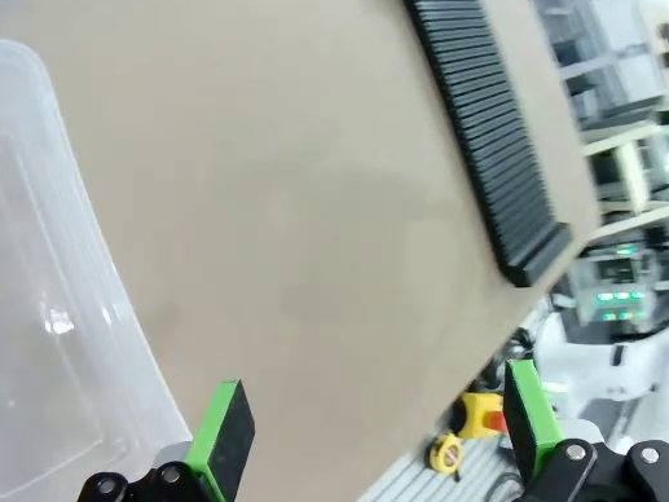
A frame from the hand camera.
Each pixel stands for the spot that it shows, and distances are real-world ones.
The spot at pixel (252, 113) and the spot at pixel (352, 294) are 20.7 centimeters apart.
The depth at the spot at pixel (17, 321) is 28.9 centimeters.
The spot at pixel (616, 183) has a depth from the camera of 202.7 centimeters.
The vector from the spot at pixel (17, 321) to the spot at pixel (330, 193) has a length of 31.7 centimeters.
